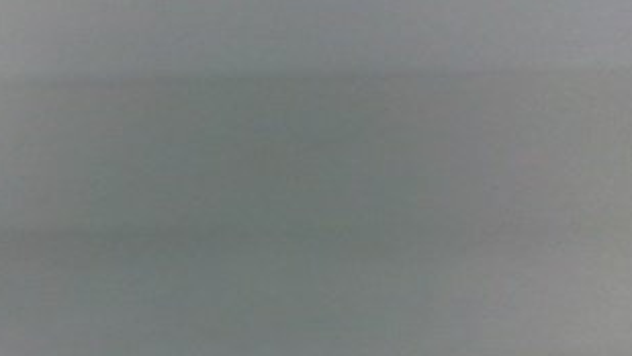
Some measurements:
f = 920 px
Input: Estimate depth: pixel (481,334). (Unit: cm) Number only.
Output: 43.0
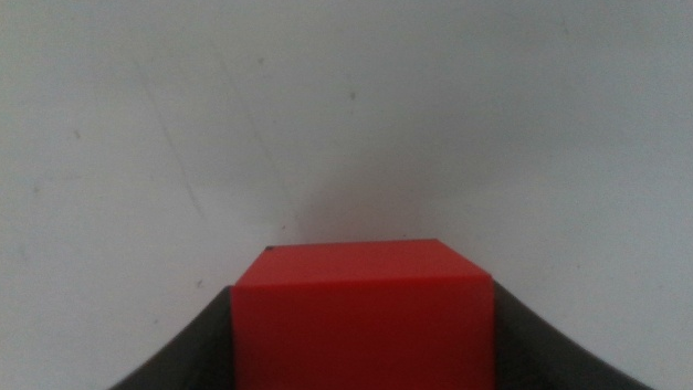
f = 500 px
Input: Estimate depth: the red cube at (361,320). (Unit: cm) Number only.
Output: 10.3
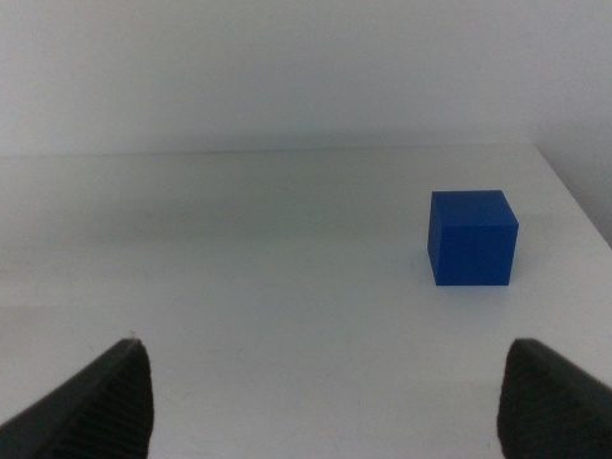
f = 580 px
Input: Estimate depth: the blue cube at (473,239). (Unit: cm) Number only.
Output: 39.3
